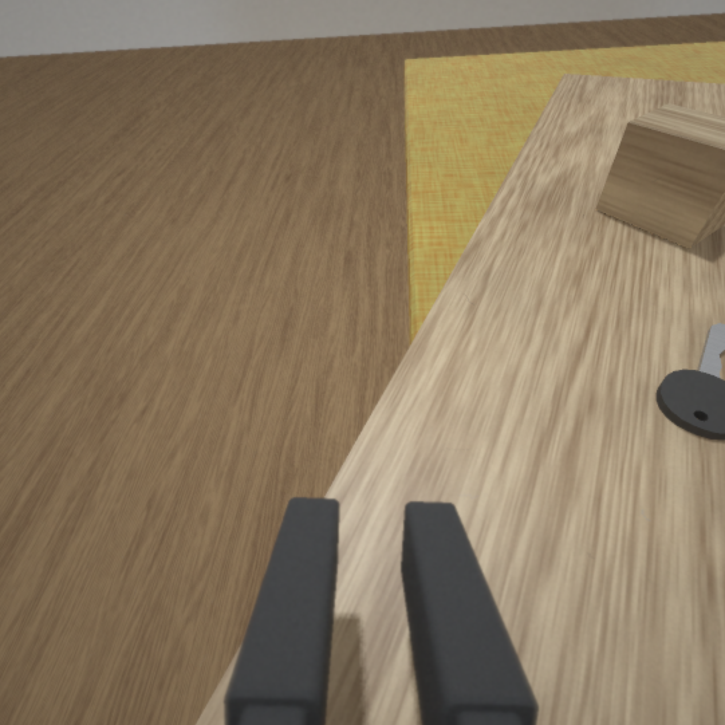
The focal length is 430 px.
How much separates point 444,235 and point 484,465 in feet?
0.428

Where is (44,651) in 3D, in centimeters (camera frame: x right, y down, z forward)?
(-55.9, 51.1, 74.7)

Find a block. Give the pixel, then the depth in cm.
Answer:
(674, 174), 18.6 cm

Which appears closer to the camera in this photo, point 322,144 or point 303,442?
point 303,442

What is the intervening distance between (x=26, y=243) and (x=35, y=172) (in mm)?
735

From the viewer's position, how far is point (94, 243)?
5.435 ft

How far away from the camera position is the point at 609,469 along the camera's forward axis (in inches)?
4.99

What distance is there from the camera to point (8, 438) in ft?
3.477

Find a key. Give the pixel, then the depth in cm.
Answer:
(702,393), 13.9 cm

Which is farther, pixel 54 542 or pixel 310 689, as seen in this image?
pixel 54 542

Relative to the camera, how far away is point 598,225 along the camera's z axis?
0.213 m

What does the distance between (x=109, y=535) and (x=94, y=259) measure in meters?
1.121

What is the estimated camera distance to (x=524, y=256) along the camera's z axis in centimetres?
20.0

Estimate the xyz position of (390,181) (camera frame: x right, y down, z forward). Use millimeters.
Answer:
(124, -783, 1847)

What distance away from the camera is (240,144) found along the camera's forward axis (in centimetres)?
222.7

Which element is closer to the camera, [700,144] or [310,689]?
[310,689]

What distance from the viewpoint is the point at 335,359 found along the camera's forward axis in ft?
3.838

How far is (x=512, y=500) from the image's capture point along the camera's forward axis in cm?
12.2

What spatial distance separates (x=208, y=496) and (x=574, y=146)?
91.1 cm
